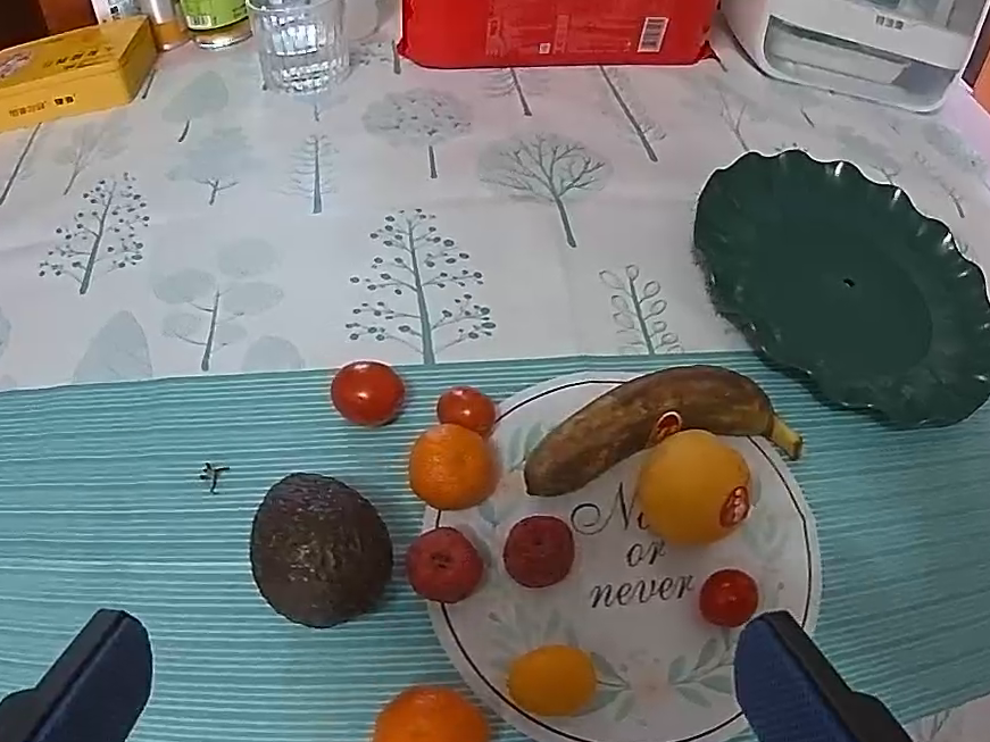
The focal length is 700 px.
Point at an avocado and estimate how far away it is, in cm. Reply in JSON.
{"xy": [323, 549], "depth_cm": 26.9}
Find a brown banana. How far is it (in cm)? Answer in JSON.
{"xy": [650, 424], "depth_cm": 33.2}
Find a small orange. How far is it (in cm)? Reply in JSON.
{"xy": [550, 680], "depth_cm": 27.1}
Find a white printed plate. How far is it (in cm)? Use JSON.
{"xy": [667, 708], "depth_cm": 28.4}
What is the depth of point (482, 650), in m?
0.302
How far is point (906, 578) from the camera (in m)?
0.310
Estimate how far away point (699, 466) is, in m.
0.297
